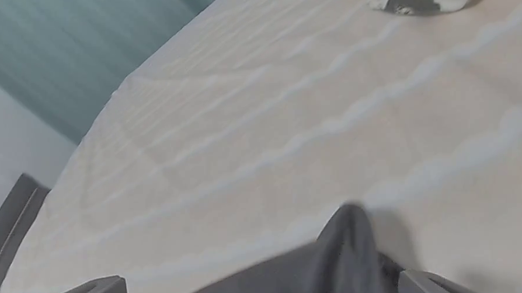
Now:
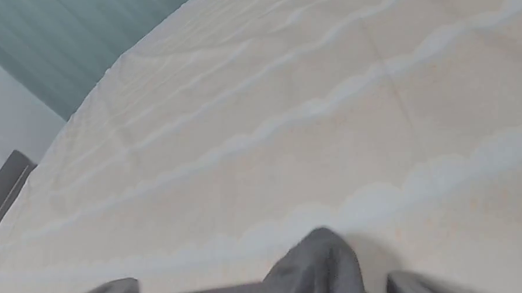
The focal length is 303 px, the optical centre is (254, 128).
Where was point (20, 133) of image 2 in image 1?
[28, 157]
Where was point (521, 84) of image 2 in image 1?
[487, 101]
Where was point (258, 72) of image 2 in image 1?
[279, 96]
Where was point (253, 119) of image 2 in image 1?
[280, 137]
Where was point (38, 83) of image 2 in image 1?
[42, 108]
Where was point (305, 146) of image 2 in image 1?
[328, 156]
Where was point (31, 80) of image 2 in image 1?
[35, 105]
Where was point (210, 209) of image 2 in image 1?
[254, 211]
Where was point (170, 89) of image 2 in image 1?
[192, 112]
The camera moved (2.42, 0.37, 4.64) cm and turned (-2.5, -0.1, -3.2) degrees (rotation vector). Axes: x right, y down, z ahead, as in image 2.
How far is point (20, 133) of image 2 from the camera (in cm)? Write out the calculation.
Match in image 1: (28, 157)
Lens distortion: too large to triangulate
Depth ~ 196.8 cm
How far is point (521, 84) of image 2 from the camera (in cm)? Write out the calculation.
Match in image 1: (487, 101)
Lens distortion: too large to triangulate
Depth ~ 9.9 cm
